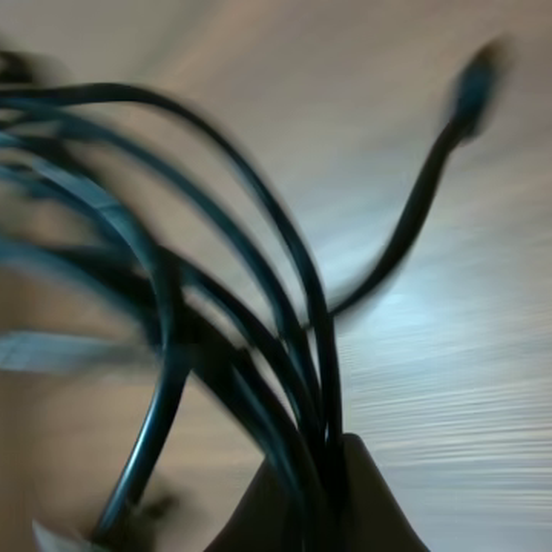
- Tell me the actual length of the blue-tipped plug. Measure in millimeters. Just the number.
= 46
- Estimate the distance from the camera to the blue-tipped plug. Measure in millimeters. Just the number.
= 267
